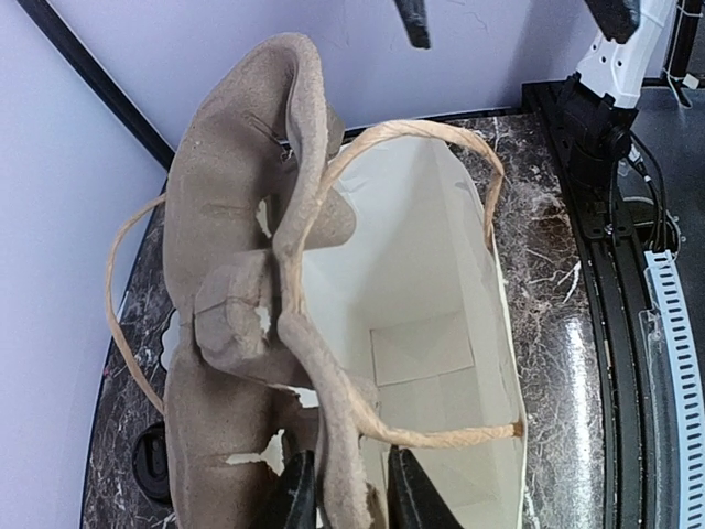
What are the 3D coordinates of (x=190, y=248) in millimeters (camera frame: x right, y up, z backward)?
(-67, 8, -156)

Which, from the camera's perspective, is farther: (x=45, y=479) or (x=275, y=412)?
(x=45, y=479)

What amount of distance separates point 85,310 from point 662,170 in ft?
3.033

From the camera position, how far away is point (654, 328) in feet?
1.013

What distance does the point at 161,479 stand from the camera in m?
0.288

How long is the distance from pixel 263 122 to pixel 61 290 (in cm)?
55.6

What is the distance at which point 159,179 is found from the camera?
0.742 m

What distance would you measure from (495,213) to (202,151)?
38.6 cm

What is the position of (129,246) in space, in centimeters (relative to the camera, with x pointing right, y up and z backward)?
(-41.4, 3.8, -65.2)

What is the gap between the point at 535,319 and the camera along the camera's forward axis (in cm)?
37.0

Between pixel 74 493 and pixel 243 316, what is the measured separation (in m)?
0.641

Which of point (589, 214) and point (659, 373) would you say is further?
point (589, 214)

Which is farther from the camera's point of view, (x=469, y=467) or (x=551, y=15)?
(x=551, y=15)

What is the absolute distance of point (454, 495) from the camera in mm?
298

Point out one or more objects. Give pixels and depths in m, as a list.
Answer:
- carrier (237, 220): 0.158 m

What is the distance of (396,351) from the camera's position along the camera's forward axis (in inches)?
15.85

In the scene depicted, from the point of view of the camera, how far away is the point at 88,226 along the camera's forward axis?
0.562 metres

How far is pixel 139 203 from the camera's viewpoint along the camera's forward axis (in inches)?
26.88
